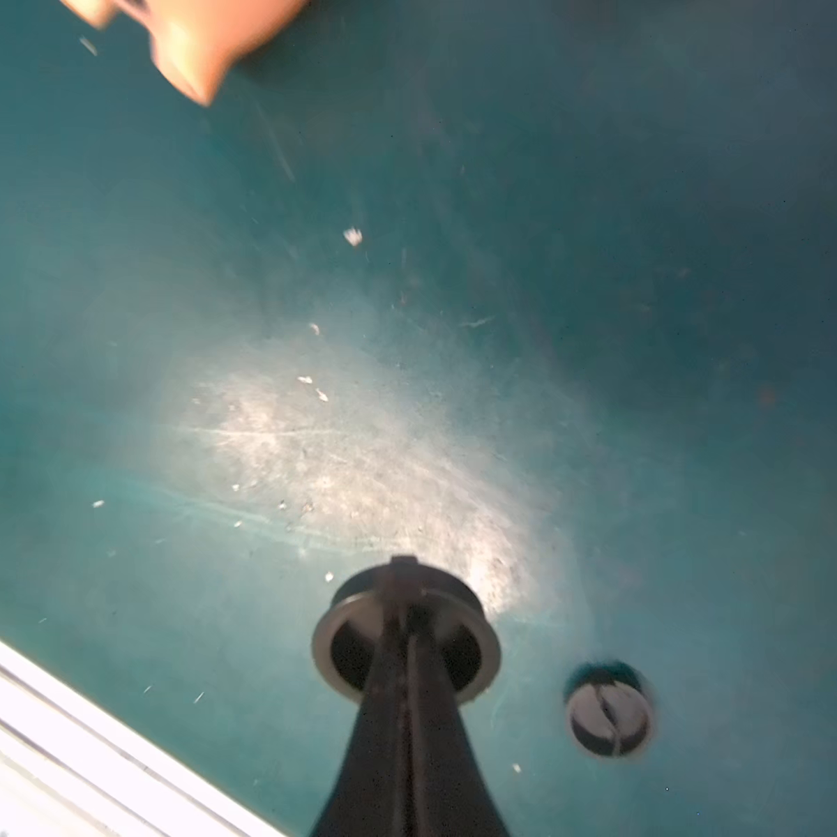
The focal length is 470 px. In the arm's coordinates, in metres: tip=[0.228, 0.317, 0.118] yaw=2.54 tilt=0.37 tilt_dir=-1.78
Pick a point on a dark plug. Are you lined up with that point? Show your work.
Dark plug: at (341, 623)
Where the gripper would land: (432, 493)
Offset right in the image ≈ -0.012 m
Offset up in the image ≈ 0.006 m, after correcting for the viewing angle (in raw pixels, the point is below the landing spot)
Image right, in the arm's axes = (cos(yaw), sin(yaw)) = (cos(2.54), sin(2.54)) = (-0.824, 0.566)
Image up, in the arm's axes = (-sin(yaw), cos(yaw)) = (-0.566, -0.824)
Move = offset right * image right + offset up * image up = -0.012 * (-0.824, 0.566) + 0.006 * (-0.566, -0.824) = (0.006, -0.012) m
New position = tip + move = (0.228, 0.317) + (0.006, -0.012) = (0.234, 0.305) m
Length of the move = sqrt(0.006^2 + (-0.012)^2) = 0.013 m
Lined up (within 0.02 m)? 0.013 < 0.02, so yes
